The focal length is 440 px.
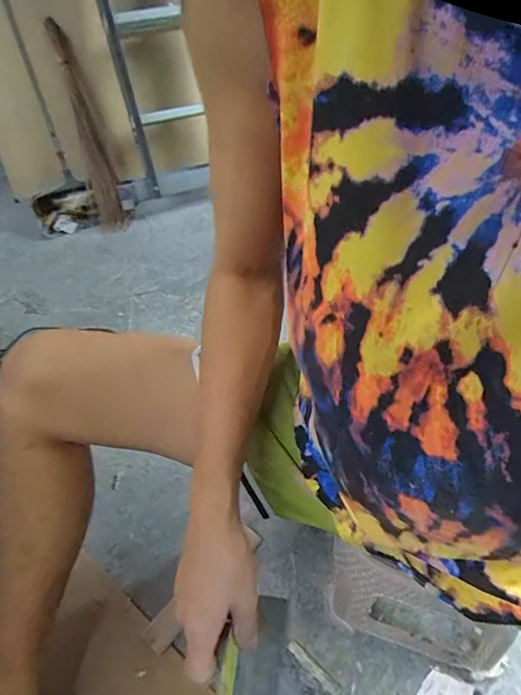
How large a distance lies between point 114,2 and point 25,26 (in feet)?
1.013

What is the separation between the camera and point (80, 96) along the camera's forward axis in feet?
4.931

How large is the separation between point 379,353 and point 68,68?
1.768m

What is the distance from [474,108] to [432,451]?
173 millimetres

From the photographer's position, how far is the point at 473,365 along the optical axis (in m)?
0.224

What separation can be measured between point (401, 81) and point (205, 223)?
4.629 feet

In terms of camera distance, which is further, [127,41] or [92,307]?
[127,41]

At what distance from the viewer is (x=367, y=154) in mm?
199

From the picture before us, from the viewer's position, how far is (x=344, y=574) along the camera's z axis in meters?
0.546

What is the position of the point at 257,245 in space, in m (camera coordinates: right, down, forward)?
(-0.002, -0.085, 0.368)

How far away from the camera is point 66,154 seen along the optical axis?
1476mm

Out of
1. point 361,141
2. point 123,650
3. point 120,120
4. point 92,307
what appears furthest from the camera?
point 120,120

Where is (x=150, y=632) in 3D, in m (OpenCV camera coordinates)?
(-0.145, 0.377, 0.588)

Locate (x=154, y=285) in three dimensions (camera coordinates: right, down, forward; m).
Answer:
(-0.305, -0.179, 1.278)

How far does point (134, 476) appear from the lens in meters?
0.795

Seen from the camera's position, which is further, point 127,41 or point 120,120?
point 120,120

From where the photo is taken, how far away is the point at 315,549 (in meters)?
0.667

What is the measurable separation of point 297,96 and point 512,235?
12.9cm

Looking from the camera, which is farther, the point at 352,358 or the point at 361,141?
the point at 352,358

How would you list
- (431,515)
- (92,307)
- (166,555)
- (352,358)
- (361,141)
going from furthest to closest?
(92,307) → (166,555) → (431,515) → (352,358) → (361,141)

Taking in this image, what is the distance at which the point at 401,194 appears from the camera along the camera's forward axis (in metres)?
0.205

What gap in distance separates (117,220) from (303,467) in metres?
1.363

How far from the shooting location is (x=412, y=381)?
0.781 ft
